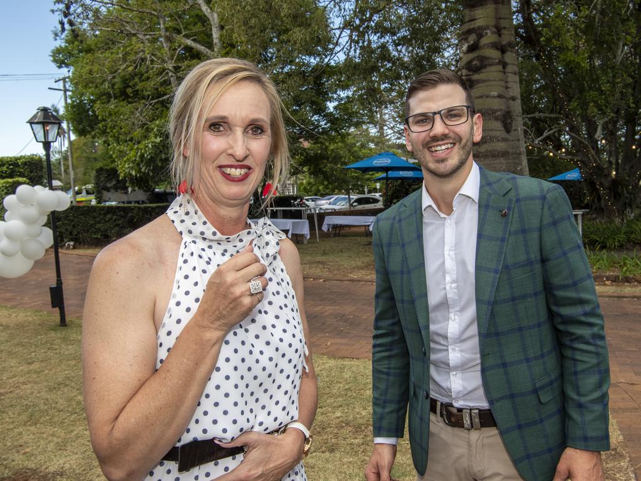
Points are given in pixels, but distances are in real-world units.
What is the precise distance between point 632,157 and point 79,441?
16.4 metres

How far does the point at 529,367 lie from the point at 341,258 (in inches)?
470

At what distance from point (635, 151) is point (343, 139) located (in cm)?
938

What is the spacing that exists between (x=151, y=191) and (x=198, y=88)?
84.7 feet

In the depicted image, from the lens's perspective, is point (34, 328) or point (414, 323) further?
point (34, 328)

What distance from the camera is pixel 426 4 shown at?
9.63 m

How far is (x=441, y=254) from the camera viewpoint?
7.05ft

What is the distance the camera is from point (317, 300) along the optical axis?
8.96 metres

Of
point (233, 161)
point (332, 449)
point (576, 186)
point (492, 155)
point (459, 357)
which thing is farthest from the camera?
point (576, 186)

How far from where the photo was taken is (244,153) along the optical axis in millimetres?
1651

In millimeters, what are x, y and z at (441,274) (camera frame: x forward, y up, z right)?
(2121, -134, 472)

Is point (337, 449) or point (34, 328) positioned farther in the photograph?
point (34, 328)

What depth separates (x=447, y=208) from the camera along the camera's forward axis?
2.19 m

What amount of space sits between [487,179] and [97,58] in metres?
18.0

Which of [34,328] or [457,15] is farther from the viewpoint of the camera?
[457,15]

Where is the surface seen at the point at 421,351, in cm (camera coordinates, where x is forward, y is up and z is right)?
(212, -44, 40)

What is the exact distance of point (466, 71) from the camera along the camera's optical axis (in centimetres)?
695

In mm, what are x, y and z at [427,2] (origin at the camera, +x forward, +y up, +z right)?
(9586, 4213, 1888)

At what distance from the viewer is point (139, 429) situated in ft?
4.51

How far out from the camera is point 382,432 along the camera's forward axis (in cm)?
227

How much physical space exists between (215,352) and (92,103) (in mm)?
29761

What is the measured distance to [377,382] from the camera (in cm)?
236

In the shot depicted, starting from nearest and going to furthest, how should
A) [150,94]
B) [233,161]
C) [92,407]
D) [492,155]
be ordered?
[92,407]
[233,161]
[492,155]
[150,94]
